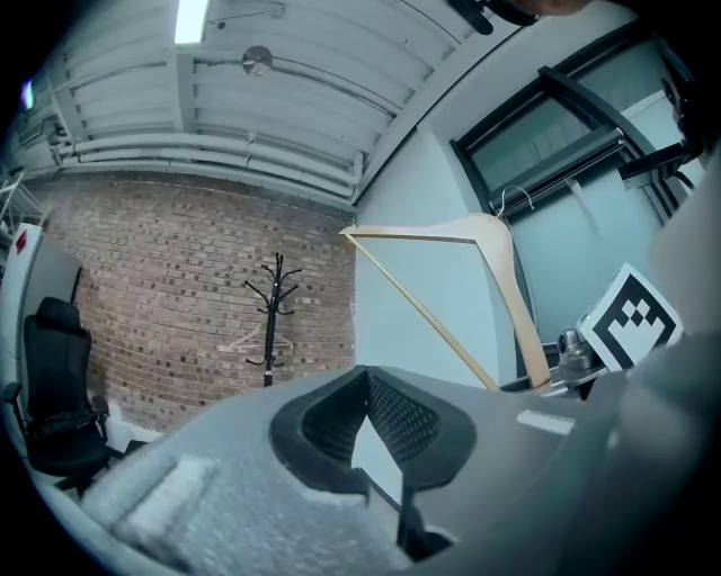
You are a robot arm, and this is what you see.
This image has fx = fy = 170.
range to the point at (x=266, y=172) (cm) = 118.8
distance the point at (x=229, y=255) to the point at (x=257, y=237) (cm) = 26.0
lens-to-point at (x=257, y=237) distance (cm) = 120.8
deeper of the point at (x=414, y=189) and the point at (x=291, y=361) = point at (x=291, y=361)
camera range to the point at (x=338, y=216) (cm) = 164.2
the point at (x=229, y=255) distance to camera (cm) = 107.3
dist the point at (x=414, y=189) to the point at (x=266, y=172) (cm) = 122.2
